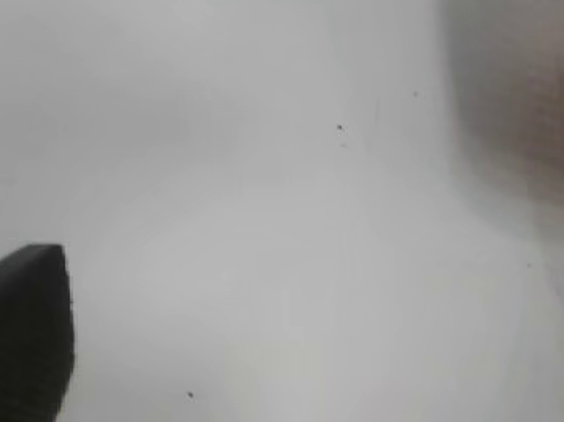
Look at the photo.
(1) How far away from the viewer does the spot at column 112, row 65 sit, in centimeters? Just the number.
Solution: 48.2
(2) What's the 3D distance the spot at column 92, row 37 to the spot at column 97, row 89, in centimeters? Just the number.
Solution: 4.1
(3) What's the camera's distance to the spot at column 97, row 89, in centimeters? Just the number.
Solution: 47.2
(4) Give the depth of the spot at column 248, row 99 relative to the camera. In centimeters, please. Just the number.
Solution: 47.4
